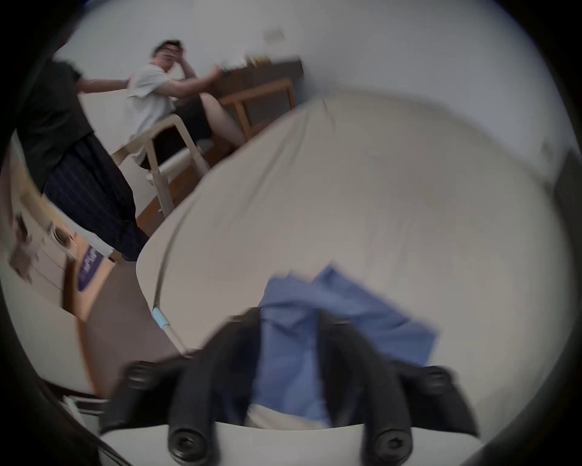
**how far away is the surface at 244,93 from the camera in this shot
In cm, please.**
68.2 centimeters

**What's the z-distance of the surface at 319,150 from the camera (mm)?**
414 millimeters

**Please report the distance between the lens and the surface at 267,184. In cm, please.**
36.9 centimeters

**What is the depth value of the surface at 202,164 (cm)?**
80.1 centimeters

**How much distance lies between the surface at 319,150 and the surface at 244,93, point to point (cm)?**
65.8 centimeters

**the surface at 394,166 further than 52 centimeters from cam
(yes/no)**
No

